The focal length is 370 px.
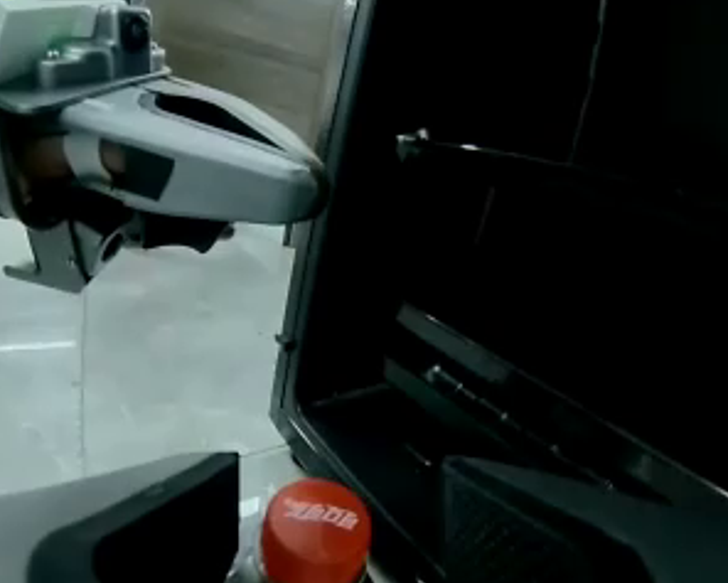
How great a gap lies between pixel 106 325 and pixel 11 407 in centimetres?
17.4

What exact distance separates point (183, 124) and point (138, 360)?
0.339m

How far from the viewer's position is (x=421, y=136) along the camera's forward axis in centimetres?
23.9

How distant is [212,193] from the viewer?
12.1 centimetres

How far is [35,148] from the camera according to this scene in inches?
4.28

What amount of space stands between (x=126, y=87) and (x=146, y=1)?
0.663m

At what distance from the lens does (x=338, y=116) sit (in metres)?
0.213

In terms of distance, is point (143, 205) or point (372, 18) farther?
point (372, 18)

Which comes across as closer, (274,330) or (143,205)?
(143,205)

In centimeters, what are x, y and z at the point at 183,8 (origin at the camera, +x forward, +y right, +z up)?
(56.0, -34.1, 53.8)

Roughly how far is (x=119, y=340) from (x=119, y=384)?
3.46 inches

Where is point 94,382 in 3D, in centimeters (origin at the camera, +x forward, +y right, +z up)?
(31.4, -26.3, -9.2)

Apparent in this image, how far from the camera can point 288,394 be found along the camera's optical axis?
0.268 m

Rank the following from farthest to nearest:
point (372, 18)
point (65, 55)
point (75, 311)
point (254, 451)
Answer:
point (75, 311), point (254, 451), point (372, 18), point (65, 55)

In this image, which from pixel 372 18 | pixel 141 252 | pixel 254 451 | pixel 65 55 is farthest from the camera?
pixel 141 252

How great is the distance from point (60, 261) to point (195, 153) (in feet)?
0.321

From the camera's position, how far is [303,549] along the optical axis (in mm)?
76

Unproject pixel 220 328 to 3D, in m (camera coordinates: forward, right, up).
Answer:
(0.481, -0.192, -0.051)

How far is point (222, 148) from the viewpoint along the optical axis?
0.383ft

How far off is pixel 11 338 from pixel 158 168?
40.0 cm

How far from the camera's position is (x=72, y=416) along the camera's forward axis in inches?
10.49

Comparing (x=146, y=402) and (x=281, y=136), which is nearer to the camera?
(x=281, y=136)

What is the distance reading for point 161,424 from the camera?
297mm
